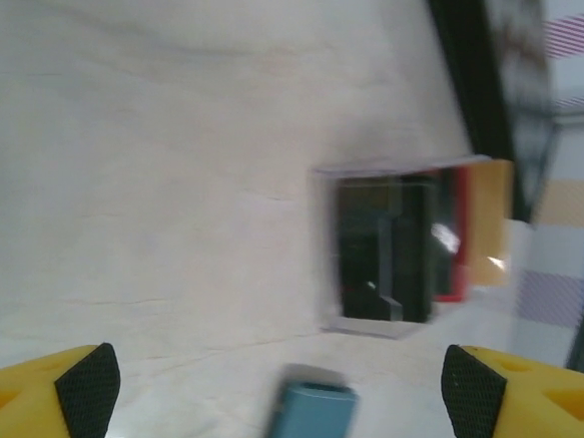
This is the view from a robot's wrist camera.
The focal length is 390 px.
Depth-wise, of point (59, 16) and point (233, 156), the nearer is point (59, 16).
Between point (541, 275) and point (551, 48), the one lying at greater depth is point (541, 275).
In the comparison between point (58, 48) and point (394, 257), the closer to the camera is point (58, 48).
